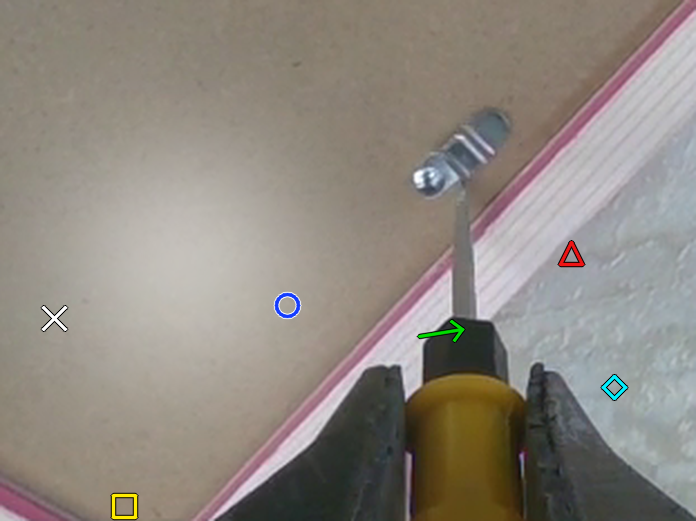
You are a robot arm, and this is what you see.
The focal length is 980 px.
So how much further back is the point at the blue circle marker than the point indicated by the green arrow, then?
roughly 56 mm
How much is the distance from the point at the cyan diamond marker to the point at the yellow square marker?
roughly 114 mm
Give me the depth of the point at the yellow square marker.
roughly 227 mm
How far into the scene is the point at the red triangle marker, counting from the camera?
roughly 207 mm
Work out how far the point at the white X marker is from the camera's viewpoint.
roughly 206 mm
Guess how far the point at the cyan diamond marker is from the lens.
roughly 221 mm
